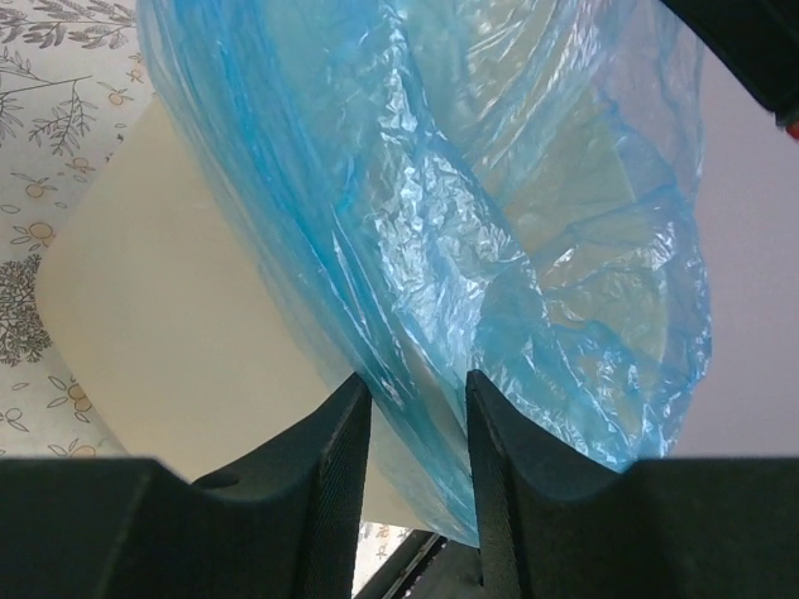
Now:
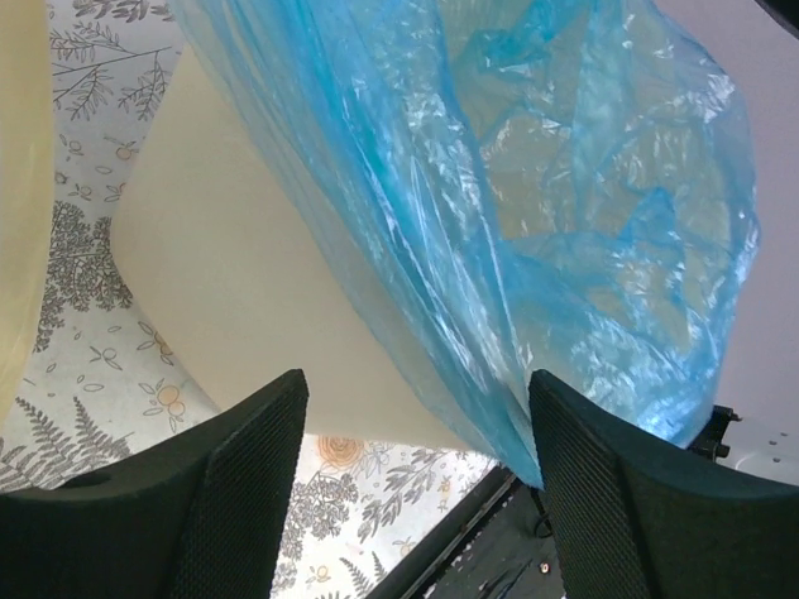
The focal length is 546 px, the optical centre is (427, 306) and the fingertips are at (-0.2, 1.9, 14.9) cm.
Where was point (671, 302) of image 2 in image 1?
[629, 394]
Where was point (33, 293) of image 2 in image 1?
out of view
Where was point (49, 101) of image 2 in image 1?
out of view
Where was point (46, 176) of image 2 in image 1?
out of view
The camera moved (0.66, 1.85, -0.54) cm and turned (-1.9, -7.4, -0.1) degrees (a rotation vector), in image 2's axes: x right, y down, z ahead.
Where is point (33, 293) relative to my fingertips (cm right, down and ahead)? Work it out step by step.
In image 1: out of view, so can't triangulate
Depth ≈ 25.5 cm
Right of the camera ≈ -18.7 cm
Down from the camera ≈ -0.6 cm
From the fingertips = (right, down, depth) − fingertips = (-18.7, -0.6, 25.5) − (-0.2, 1.9, 14.9) = (-18.5, -2.5, 10.6) cm
Between the fingers? no
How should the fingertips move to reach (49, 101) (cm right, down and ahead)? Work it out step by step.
In image 1: out of view, so can't triangulate
Depth ≈ 23.7 cm
Right of the camera ≈ -16.7 cm
Down from the camera ≈ -9.1 cm
From the fingertips = (right, down, depth) − fingertips = (-16.7, -9.1, 23.7) − (-0.2, 1.9, 14.9) = (-16.5, -11.0, 8.8) cm
Between the fingers? no
